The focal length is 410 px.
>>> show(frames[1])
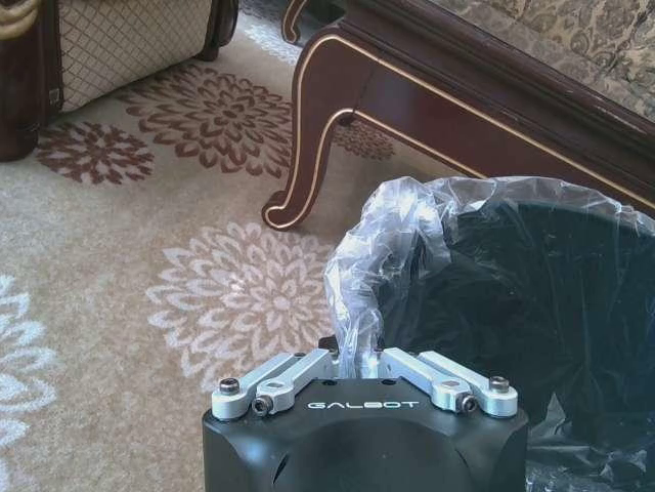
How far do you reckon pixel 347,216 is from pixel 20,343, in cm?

about 71.2 cm

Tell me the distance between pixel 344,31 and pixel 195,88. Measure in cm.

about 71.3 cm

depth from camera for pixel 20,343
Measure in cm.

about 52.3 cm

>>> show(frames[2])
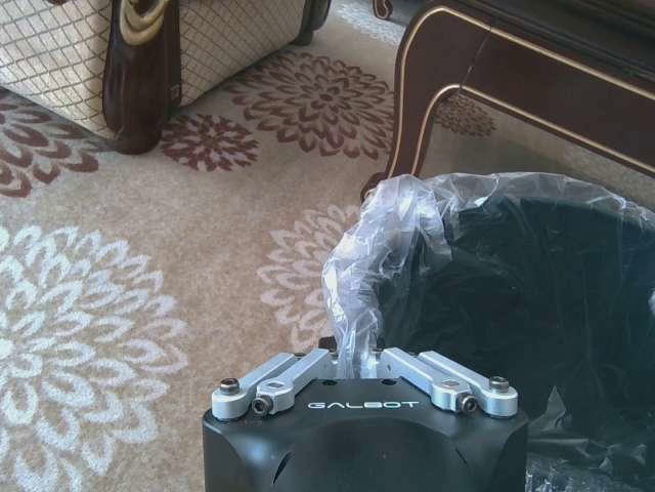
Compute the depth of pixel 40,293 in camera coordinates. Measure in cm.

about 57.6 cm

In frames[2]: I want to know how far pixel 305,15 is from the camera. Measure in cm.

about 126.1 cm

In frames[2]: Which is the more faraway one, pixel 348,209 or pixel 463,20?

pixel 348,209

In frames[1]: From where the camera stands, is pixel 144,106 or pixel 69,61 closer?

pixel 69,61

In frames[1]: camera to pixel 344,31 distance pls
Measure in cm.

about 62.7 cm

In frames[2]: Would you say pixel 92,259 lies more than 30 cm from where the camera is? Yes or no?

yes

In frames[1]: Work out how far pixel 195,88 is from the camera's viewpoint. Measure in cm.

about 118.8 cm

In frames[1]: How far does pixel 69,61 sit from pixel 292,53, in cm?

about 116.0 cm

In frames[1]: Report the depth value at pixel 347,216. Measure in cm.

about 103.2 cm

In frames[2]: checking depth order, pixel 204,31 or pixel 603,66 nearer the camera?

pixel 603,66

